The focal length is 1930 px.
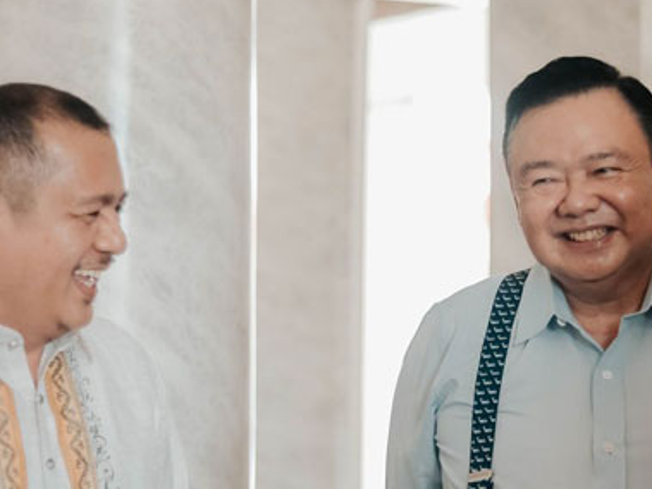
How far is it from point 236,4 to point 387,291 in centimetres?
803

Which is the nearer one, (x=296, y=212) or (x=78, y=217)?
(x=78, y=217)

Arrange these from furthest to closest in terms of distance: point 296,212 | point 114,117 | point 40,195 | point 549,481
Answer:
point 296,212 > point 114,117 > point 549,481 > point 40,195

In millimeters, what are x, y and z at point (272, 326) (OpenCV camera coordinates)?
(-224, 344, 8138)

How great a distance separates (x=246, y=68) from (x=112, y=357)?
73.3 inches

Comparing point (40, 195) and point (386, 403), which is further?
point (386, 403)

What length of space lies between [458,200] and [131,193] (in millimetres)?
7858

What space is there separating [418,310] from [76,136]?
9801mm

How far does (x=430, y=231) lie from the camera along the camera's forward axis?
12.2 m

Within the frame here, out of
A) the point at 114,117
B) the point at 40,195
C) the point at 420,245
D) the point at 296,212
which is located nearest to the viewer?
the point at 40,195

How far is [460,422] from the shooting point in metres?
3.26

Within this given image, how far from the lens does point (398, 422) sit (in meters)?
3.43

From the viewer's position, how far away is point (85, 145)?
103 inches

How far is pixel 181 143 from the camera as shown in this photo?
435 cm

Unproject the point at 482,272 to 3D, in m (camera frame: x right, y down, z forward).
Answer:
(0.97, 0.17, 11.94)

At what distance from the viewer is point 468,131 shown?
39.3 feet

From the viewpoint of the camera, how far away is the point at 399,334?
1238 centimetres

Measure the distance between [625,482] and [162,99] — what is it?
1667 millimetres

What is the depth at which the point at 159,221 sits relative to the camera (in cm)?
432

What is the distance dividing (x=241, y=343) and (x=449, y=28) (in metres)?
7.81

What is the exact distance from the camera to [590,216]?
3109mm

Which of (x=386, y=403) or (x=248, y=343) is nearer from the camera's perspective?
(x=248, y=343)

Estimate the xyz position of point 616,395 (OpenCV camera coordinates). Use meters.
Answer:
(0.47, 0.25, 3.12)
